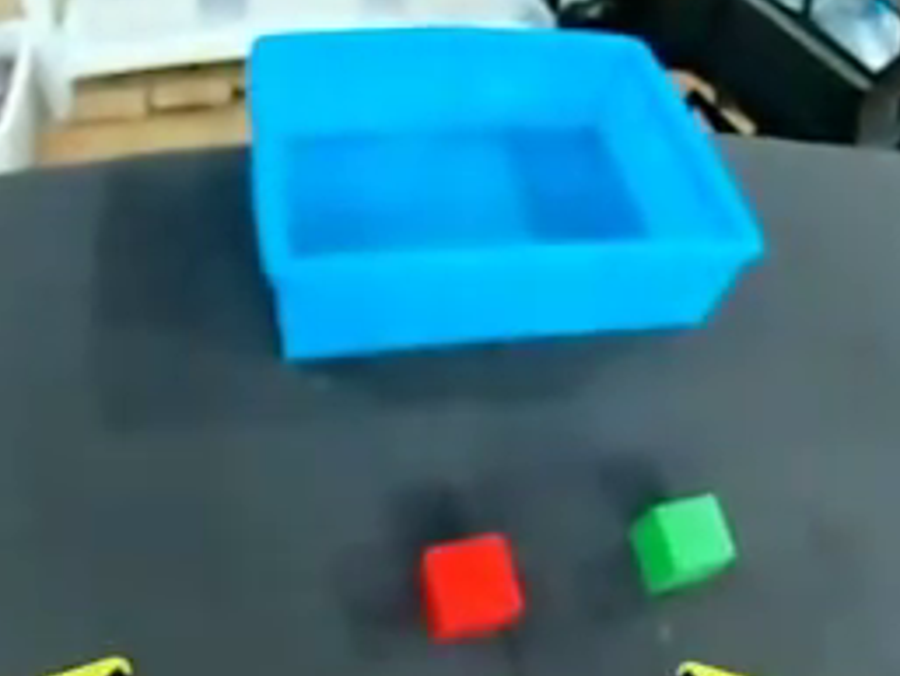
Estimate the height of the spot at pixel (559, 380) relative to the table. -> It's 0.0 inches up.
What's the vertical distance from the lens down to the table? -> The camera is at 11.3 inches.
